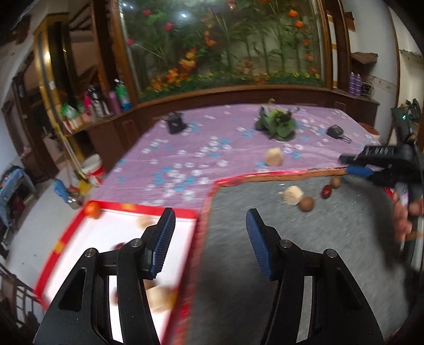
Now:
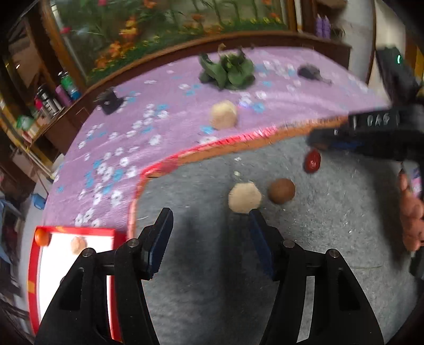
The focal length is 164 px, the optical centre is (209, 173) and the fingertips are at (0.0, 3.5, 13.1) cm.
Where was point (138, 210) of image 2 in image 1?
[213, 204]
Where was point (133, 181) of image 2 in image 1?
[205, 187]
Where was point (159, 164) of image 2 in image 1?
[228, 179]
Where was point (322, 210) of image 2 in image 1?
[329, 220]
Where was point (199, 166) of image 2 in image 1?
[257, 185]
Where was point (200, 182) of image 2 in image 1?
[258, 193]
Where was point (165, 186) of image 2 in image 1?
[234, 192]
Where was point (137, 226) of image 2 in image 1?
[211, 213]
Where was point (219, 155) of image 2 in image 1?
[270, 180]
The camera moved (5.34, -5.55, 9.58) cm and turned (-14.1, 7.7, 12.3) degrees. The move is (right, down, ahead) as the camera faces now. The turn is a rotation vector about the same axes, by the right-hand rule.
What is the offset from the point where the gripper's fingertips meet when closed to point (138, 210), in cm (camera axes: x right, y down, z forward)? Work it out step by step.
Match in image 1: (213, 204)
Lens distortion: too large to triangulate
Estimated depth: about 16.9 cm
Right of the camera: about -8.0 cm
Down from the camera: about 4.2 cm
Offset = (right, down, depth) - fingertips = (-8.0, 4.2, 16.9) - (0.0, 3.5, 13.1) = (-8.0, 0.7, 3.8) cm
Would the fingertips close on that exact spot? no
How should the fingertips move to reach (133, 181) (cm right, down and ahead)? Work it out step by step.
Match in image 1: (205, 187)
Lens distortion: too large to triangulate
Estimated depth: about 20.8 cm
Right of the camera: about -10.6 cm
Down from the camera: about 1.1 cm
Offset = (right, down, depth) - fingertips = (-10.6, 1.1, 20.8) - (0.0, 3.5, 13.1) = (-10.6, -2.4, 7.7) cm
Would the fingertips close on that exact spot? no
